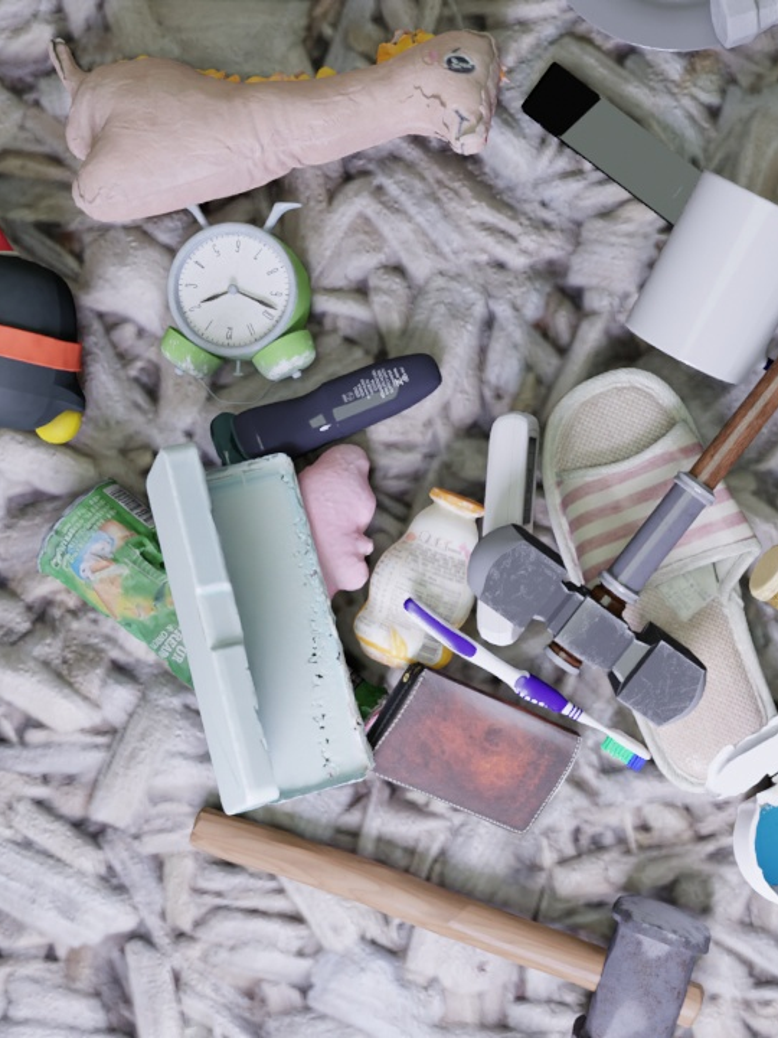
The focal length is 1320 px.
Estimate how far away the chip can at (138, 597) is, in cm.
79.7
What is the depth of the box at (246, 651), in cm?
73.6
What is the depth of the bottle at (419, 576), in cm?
79.2
